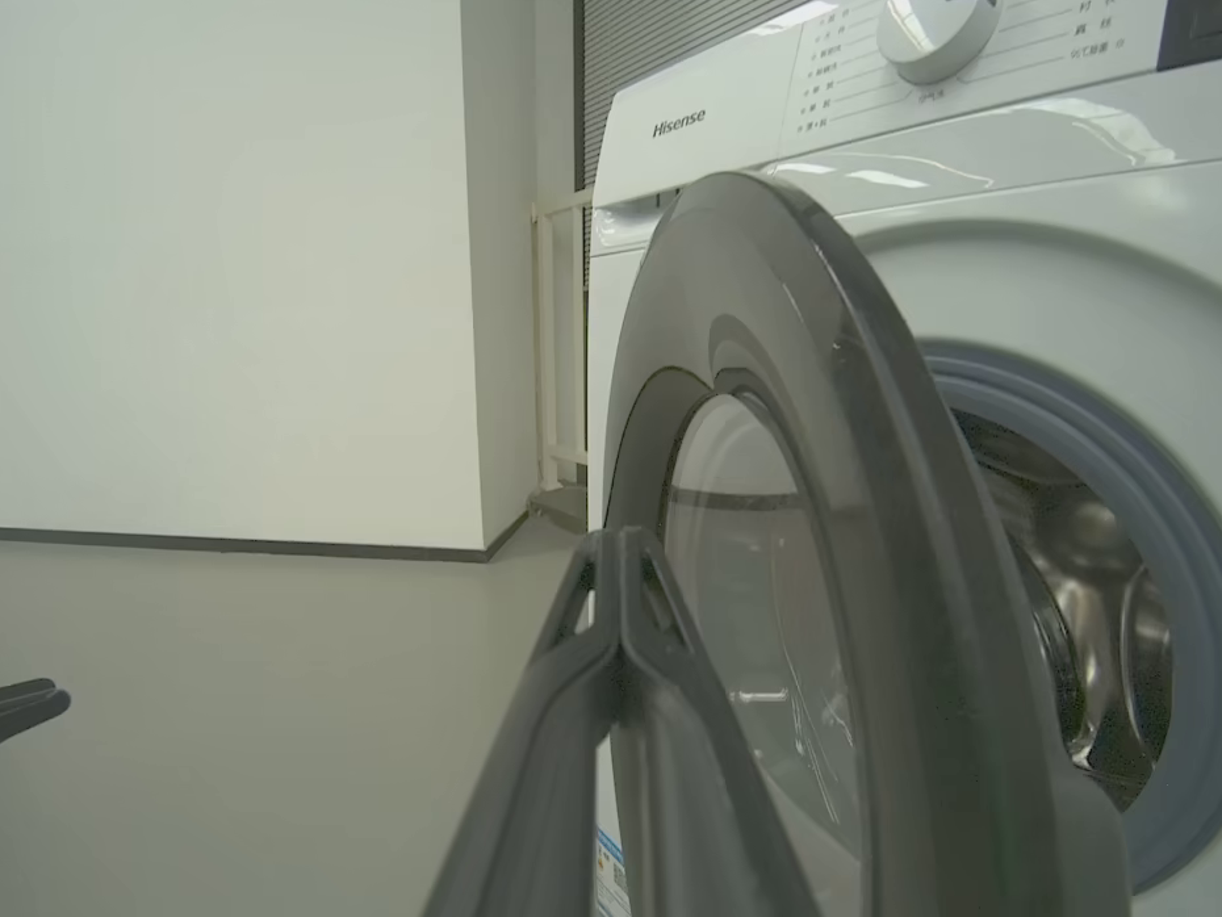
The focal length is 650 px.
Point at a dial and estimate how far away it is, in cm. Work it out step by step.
Pixel: (942, 24)
Endpoints: (878, 28), (995, 28)
Span in the image = 995 - 878 = 117 px
Physical span ~ 5.2 cm
Distance from the camera = focal length * physical span / span in the image = 650 * 5.2 / 117 = 28.9 cm
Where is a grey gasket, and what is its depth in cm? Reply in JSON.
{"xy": [1183, 497], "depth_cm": 25.7}
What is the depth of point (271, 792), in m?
0.84
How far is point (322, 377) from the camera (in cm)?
159.0
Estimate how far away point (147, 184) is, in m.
1.51
